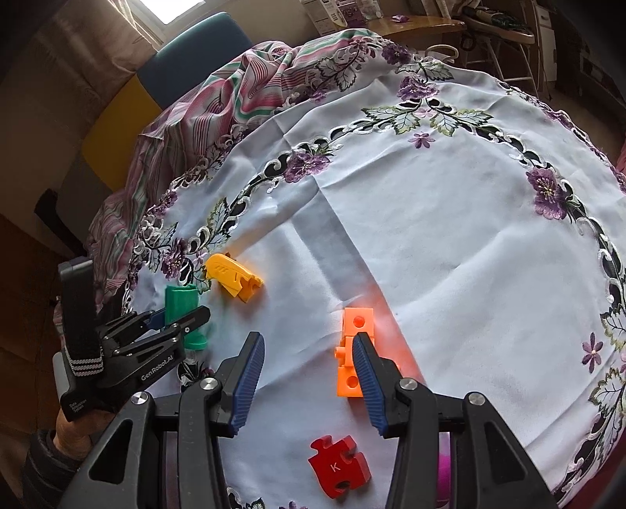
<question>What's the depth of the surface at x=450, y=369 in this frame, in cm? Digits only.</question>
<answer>12.9</answer>
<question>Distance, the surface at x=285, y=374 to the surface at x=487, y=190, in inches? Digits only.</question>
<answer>9.4</answer>
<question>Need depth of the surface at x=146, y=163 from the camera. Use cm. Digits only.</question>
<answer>50.7</answer>
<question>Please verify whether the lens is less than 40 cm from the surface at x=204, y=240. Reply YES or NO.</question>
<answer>YES.</answer>
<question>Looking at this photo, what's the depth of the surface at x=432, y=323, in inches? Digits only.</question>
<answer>5.8</answer>
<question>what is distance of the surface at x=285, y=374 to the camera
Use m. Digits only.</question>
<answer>0.182</answer>
